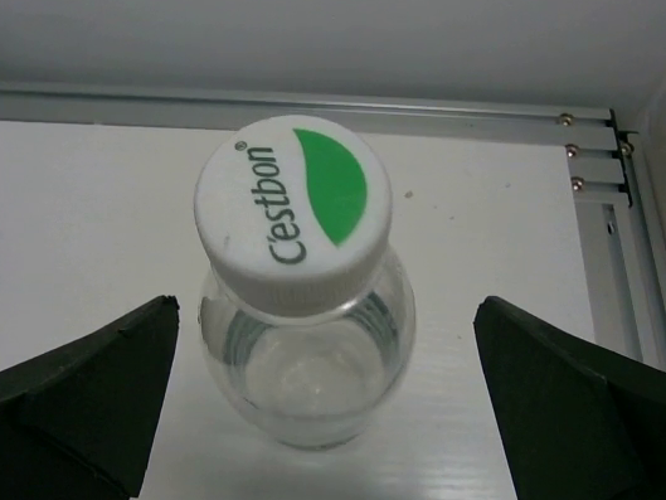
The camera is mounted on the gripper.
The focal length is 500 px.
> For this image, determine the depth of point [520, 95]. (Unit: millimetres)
402 millimetres
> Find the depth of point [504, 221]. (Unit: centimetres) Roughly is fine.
33 centimetres
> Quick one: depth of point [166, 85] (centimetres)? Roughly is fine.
43 centimetres
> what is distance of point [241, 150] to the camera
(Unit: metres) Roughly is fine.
0.08 metres
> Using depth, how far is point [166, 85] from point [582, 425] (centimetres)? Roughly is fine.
42 centimetres
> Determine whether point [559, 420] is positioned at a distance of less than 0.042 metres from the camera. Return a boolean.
false
